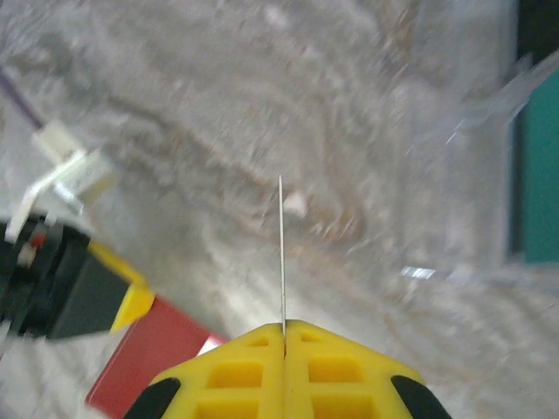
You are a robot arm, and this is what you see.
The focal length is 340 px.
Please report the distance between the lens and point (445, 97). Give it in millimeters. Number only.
249

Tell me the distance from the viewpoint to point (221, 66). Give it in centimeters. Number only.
32.4

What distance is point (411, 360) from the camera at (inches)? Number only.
8.9

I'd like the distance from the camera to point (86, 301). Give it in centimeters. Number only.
21.7

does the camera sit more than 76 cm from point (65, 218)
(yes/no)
No

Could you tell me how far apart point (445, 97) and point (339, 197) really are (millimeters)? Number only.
107

